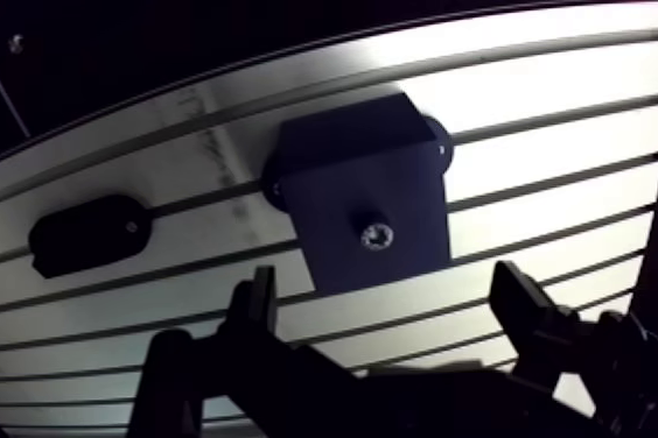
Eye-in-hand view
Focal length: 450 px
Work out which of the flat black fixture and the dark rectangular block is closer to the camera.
the dark rectangular block
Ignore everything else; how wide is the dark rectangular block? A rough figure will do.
roughly 8 centimeters
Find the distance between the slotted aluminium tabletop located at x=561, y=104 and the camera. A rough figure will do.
roughly 25 centimeters
